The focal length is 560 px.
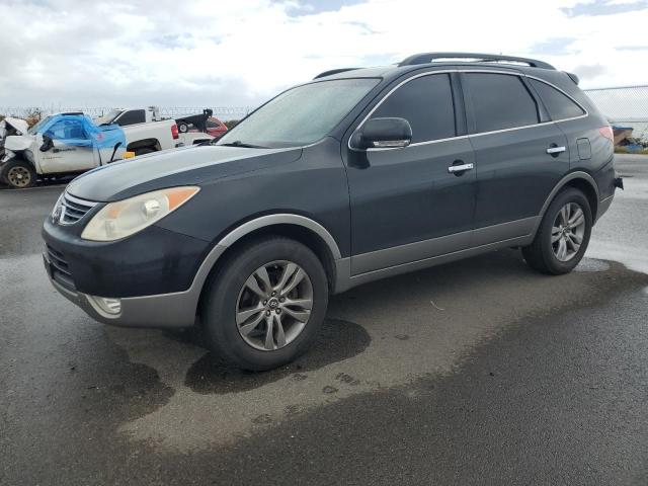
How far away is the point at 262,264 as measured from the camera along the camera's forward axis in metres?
3.15

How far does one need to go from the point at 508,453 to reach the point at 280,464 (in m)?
1.02

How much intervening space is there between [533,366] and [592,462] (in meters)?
0.95

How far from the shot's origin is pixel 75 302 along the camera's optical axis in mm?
3127

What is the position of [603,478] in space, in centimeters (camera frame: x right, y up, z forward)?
(117, -99, 234)

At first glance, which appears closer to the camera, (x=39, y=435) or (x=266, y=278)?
(x=39, y=435)

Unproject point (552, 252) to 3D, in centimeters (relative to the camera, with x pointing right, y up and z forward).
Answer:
(200, -8, 490)

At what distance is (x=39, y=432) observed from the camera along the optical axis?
270 centimetres

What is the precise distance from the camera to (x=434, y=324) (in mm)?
4035

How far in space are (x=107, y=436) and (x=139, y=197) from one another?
47.3 inches

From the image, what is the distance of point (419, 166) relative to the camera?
381cm

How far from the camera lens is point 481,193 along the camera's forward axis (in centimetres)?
418

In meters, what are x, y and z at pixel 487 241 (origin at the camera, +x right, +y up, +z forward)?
(1.28, 0.01, 4.38)

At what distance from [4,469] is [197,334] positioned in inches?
61.5

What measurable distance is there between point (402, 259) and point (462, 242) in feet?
1.99

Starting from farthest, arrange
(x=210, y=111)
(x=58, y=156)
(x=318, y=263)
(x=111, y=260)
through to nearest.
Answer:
1. (x=210, y=111)
2. (x=58, y=156)
3. (x=318, y=263)
4. (x=111, y=260)

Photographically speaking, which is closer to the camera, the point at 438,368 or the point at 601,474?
the point at 601,474

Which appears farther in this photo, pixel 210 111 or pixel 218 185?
pixel 210 111

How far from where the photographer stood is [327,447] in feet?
8.45

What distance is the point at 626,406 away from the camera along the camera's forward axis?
2.89 m

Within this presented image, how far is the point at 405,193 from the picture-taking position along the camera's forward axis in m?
3.72

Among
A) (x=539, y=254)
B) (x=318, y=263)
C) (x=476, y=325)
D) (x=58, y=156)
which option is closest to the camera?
(x=318, y=263)

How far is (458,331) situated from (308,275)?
4.11 ft
